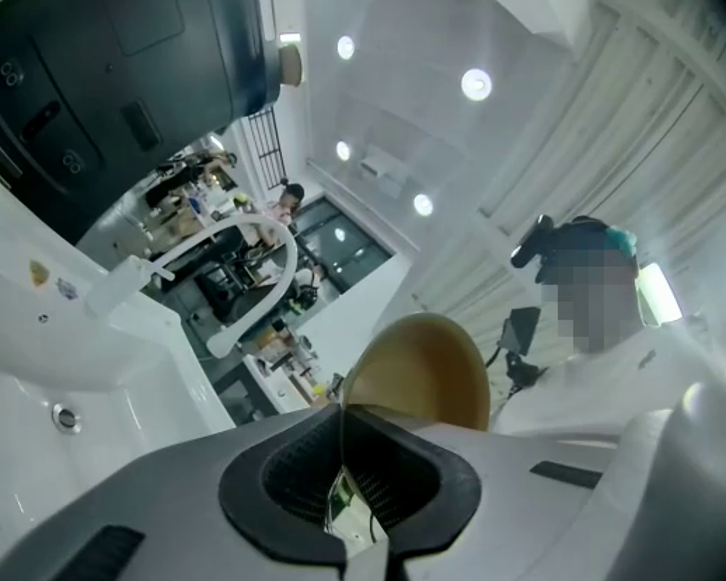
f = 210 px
**Question:** please estimate depth for the spot at pixel [351, 317]
I need it in metres. Roughly is fine. Tell me briefly.
**Answer:** 4.9 m or so.

**Question:** Please report the distance between the lens and the spot at pixel [342, 403]. I need it in metres. Roughly is fine. Tell me briefly.
**Answer:** I'd estimate 0.1 m.

**Question:** What is the true 3D distance from the bowl at [423, 374] to the spot at pixel [303, 169] in metres? Roughly is fine. Tell me briefly.
**Answer:** It comes to 7.3 m.

**Question:** For this image, determine the depth of the spot at pixel [393, 271]. I need it in metres. Roughly is fine. Tell me briefly.
**Answer:** I'd say 5.3 m.

**Question:** How far back from the lens is the spot at pixel [332, 352] in metres? Roughly is fine. Tell me briefly.
**Answer:** I'd say 4.6 m.

**Question:** Would you say the bowl at [423, 374] or the spot at pixel [303, 169] is farther from the camera? Tell me briefly.
**Answer:** Probably the spot at pixel [303, 169].

